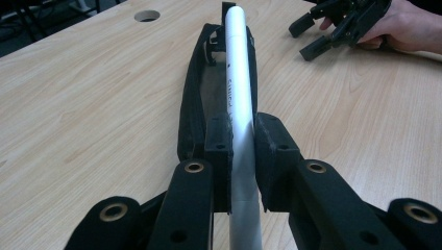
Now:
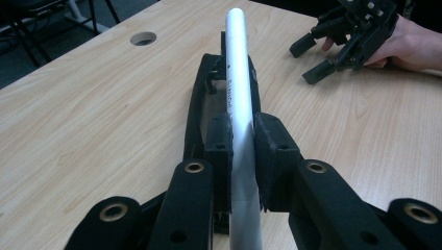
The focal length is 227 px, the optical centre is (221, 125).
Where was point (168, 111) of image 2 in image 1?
[168, 79]
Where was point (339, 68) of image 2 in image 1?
[335, 43]
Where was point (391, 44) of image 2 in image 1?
[385, 22]
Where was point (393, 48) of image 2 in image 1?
[387, 26]
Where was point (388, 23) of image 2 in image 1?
[383, 0]
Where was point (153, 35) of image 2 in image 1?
[157, 13]
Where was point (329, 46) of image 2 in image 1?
[327, 26]
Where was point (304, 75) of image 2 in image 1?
[302, 51]
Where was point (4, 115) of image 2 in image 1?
[10, 77]
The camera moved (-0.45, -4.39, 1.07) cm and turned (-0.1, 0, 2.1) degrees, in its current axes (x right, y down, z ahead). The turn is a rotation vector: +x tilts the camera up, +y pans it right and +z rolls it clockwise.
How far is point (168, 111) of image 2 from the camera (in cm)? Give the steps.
Match in image 1: (168, 79)
Lens distortion: small
Corrected for the turn = (168, 79) rotated by (0.1, 0, -2.1) degrees = (166, 81)
Shift in y = 81 - 111 = -30 px
Pixels from centre = 81 - 125 = -44 px
Depth = (focal length * move down - pixels from centre * move ahead) / shift = (227 * (-4.39) - (-44) * 1.07) / (-30) = (-996.53 - (-47.08)) / (-30) = -949.45 / (-30) = 31.6 cm
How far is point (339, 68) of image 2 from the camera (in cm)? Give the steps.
Match in image 1: (335, 43)
Lens distortion: small
Corrected for the turn = (335, 43) rotated by (0.1, 0, -2.1) degrees = (332, 38)
Shift in y = 38 - 68 = -30 px
Pixels from centre = 38 - 125 = -87 px
Depth = (focal length * move down - pixels from centre * move ahead) / shift = (227 * (-4.39) - (-87) * 1.07) / (-30) = (-996.53 - (-93.09)) / (-30) = -903.44 / (-30) = 30.1 cm
